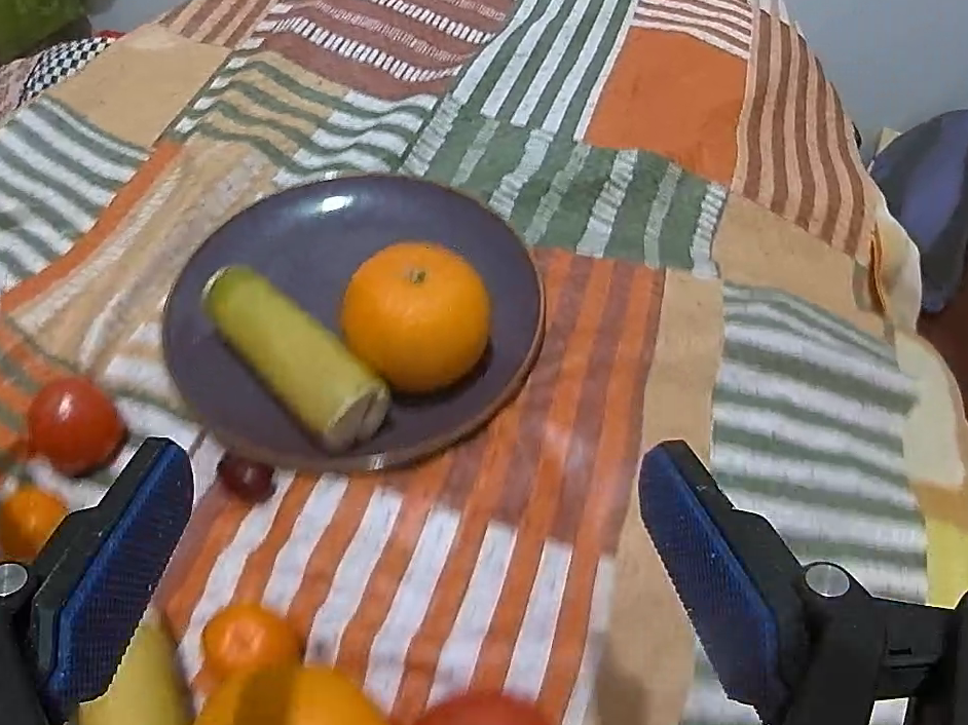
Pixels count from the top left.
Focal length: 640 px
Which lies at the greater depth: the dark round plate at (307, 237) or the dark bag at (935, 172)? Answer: The dark bag.
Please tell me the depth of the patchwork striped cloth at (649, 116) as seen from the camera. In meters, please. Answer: 0.442 meters.
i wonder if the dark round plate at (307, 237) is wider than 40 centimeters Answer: No.
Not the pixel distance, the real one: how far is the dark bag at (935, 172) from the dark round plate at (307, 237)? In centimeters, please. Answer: 131.5 centimeters.
